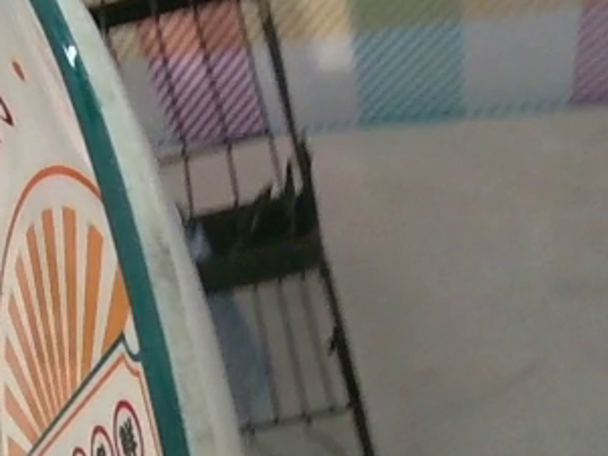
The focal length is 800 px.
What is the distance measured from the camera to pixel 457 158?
0.660 meters

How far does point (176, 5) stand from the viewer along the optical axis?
42.3cm

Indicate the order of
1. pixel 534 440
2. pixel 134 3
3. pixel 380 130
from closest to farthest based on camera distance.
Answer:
pixel 134 3
pixel 534 440
pixel 380 130

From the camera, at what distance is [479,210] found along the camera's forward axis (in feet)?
2.027

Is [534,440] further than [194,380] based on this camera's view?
Yes

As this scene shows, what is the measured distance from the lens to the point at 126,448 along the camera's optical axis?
0.131 meters

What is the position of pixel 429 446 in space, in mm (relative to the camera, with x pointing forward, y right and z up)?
(491, 77, -137)

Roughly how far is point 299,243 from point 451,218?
0.343 m

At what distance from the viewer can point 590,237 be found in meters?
0.585

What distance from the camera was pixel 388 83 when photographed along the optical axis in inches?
27.37

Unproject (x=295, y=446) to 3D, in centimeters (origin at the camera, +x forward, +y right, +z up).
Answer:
(49.4, -0.5, -13.9)

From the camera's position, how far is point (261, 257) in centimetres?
29.1

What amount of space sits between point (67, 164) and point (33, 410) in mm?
67

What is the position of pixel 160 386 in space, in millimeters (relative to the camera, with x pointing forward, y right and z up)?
(60, -11, -12)

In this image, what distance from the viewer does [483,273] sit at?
22.67 inches

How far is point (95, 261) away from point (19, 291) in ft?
0.165

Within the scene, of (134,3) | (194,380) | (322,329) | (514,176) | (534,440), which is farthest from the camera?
(514,176)

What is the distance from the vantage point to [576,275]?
56.4cm

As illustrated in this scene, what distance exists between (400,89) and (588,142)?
6.21 inches

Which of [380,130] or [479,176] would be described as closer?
[479,176]

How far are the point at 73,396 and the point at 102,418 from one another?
0.015 m

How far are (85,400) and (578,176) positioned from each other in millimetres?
546

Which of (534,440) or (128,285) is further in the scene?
(534,440)
